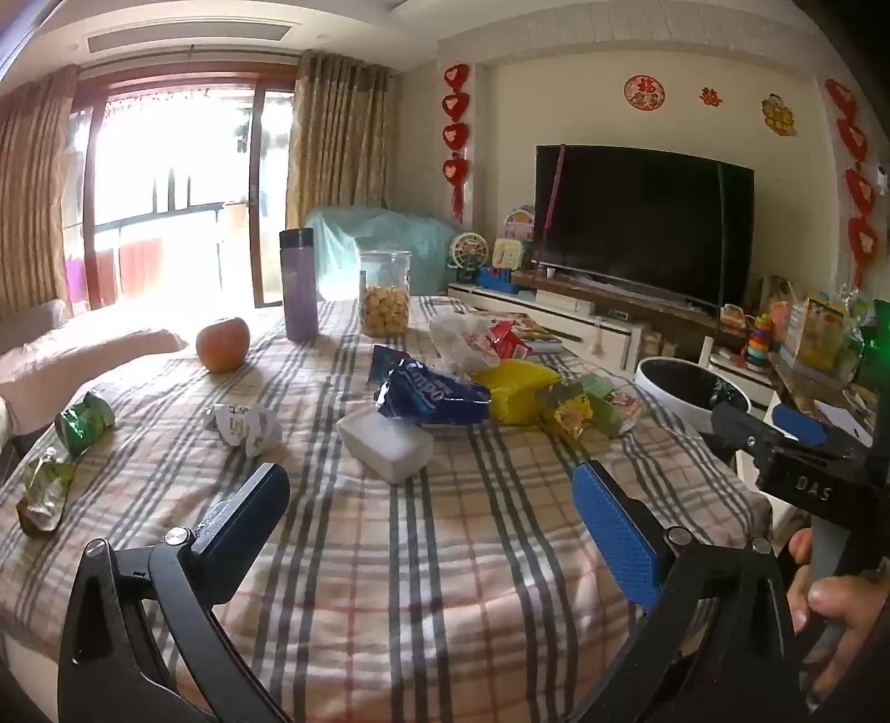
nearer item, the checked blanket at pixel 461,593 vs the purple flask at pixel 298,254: the checked blanket
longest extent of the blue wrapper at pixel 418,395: 10 centimeters
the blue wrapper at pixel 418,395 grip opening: 5 centimeters
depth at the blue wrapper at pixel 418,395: 29 centimeters
